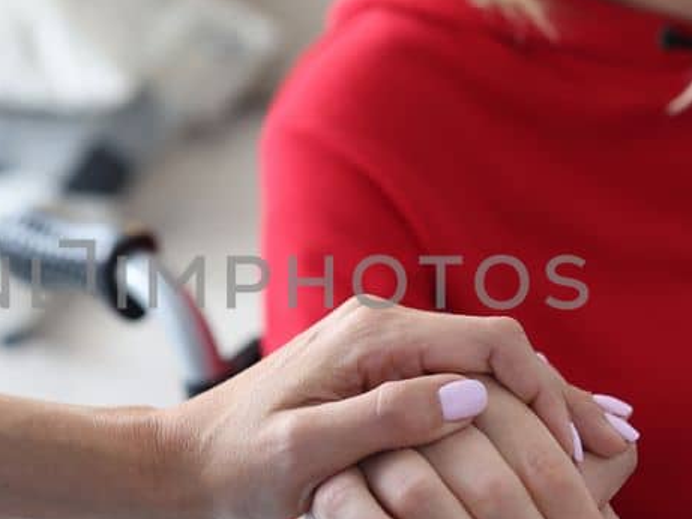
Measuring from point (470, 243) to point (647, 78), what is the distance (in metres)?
0.13

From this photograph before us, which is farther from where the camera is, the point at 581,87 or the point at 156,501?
the point at 581,87

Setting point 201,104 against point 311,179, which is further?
point 201,104

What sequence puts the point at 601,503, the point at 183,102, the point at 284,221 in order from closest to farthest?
the point at 601,503
the point at 284,221
the point at 183,102

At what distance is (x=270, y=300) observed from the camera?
0.78m

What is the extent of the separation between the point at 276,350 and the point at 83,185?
2.65ft

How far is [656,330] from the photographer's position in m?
0.76

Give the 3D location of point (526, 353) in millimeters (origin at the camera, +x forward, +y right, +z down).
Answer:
(619, 58, 30)

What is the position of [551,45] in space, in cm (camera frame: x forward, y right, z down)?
(82, 9, -9)

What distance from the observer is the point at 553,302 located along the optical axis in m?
0.72

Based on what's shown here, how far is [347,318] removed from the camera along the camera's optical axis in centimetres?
66

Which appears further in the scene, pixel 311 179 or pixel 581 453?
pixel 311 179

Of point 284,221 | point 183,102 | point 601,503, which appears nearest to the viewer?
point 601,503

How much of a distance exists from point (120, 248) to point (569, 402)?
282 mm

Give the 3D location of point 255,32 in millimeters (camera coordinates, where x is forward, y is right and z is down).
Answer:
(1606, -76, -191)

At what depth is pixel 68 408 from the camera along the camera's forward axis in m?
0.67

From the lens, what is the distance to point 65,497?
26.1 inches

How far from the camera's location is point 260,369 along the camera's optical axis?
665 mm

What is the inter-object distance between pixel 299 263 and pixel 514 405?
16 cm

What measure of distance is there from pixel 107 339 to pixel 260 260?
1.57 ft

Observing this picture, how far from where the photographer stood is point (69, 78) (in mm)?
1496

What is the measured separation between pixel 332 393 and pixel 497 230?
0.15 metres

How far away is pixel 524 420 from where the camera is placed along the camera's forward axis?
612mm
